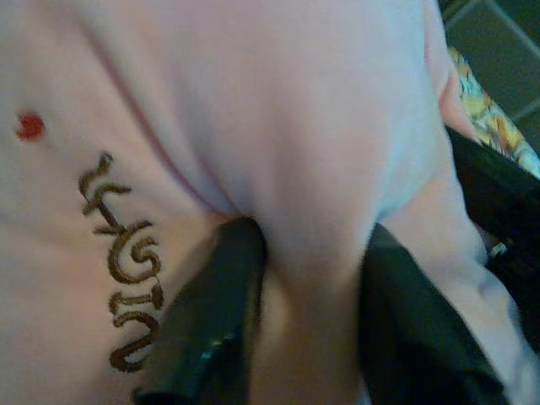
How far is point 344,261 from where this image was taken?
0.07 metres

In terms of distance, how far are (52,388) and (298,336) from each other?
6.0cm

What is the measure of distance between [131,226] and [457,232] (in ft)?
0.34

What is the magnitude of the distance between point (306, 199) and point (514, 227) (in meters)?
0.11

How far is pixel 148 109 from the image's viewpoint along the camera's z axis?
0.279 ft

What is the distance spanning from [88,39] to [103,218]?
0.04 metres

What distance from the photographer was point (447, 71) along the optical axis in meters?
0.16

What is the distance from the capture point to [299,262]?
80 mm

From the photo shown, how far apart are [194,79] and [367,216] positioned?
52mm

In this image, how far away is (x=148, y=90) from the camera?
0.276 ft

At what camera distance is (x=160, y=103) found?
8.4cm

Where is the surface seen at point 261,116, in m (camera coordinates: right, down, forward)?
(-0.003, -0.021, 0.081)

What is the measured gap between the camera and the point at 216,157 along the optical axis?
0.09m

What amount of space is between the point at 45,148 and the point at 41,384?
0.06m

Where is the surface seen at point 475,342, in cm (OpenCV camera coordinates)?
(3.7, 2.5, 6.3)

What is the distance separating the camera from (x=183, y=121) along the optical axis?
0.09 m

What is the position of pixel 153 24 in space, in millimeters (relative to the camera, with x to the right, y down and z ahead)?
(-29, -44, 82)

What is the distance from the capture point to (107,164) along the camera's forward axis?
0.288 ft

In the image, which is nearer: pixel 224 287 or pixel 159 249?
pixel 224 287
